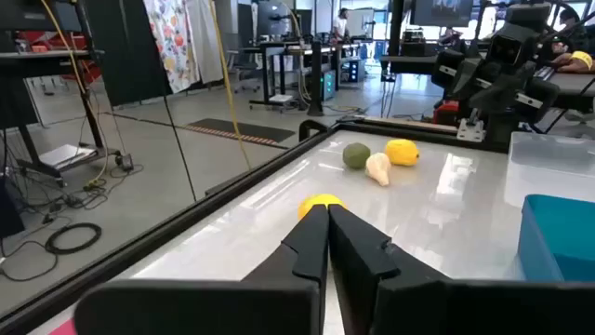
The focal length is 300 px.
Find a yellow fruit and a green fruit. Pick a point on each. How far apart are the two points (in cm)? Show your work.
Yellow fruit: at (402, 152), depth ≈ 56.8 cm
Green fruit: at (356, 152), depth ≈ 55.6 cm
Gap across the image ≈ 8.9 cm
Depth gap = 56.8 − 55.6 = 1.2 cm
Distance = √(gap across the image² + depth gap²) = √(8.9² + 1.2²) = 9.0 cm
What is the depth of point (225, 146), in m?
3.255
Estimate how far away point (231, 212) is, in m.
0.437
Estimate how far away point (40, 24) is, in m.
2.098
